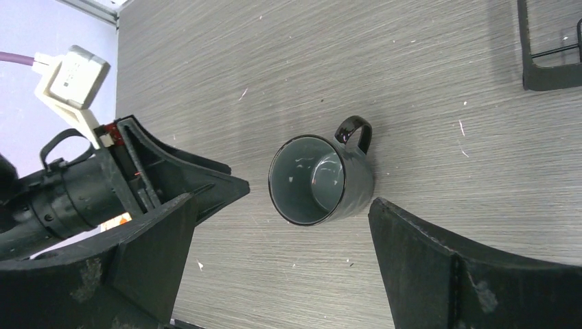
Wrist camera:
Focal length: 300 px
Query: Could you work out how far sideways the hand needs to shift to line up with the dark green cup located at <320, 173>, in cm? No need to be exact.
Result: right by 5
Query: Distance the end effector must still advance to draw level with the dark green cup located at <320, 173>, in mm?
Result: 156
